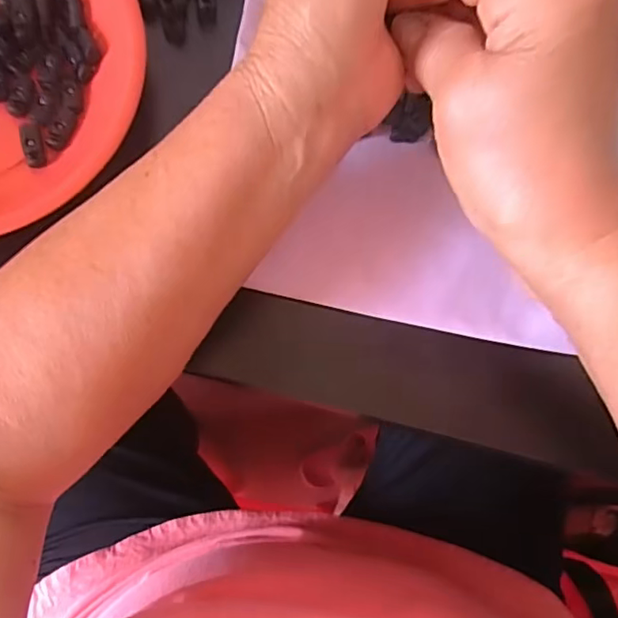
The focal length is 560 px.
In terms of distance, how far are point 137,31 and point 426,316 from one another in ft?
0.672

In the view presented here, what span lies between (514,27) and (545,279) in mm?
86

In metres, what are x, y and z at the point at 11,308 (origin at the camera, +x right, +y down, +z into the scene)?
(-0.120, 0.001, 0.214)

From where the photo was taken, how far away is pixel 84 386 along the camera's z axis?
0.721 ft

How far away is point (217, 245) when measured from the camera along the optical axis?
0.236m

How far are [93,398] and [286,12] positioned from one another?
164mm

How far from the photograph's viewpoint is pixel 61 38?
31.3 centimetres

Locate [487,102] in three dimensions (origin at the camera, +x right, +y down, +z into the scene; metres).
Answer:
(0.058, -0.066, 0.222)

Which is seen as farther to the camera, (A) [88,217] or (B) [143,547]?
(B) [143,547]

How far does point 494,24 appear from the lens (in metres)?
0.227

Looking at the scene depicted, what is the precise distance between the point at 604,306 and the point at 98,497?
346 mm

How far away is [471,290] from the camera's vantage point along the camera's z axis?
0.317m

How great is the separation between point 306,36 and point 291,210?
61 millimetres

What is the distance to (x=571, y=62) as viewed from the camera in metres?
0.215

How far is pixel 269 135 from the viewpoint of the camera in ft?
0.766

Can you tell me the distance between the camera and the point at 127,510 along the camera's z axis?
16.10 inches

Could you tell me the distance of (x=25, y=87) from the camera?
302mm

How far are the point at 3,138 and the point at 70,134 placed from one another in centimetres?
3.7

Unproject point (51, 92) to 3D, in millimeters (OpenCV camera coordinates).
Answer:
(-138, -108, 304)
